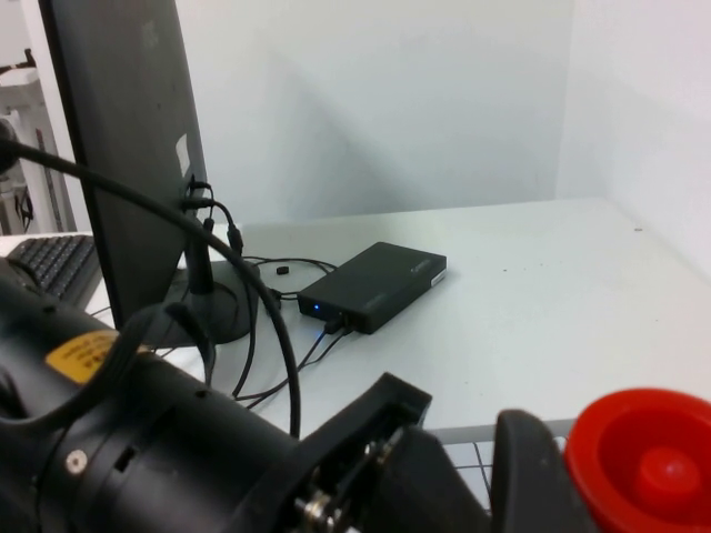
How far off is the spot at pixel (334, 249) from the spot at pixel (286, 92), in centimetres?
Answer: 32.0 cm
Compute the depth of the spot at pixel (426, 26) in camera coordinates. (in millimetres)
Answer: 1137 mm
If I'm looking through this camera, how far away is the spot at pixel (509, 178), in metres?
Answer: 1.280 m
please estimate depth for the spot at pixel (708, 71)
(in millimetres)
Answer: 815 mm
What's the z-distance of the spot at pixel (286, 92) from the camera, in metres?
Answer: 1.178 m
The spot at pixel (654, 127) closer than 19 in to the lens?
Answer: No
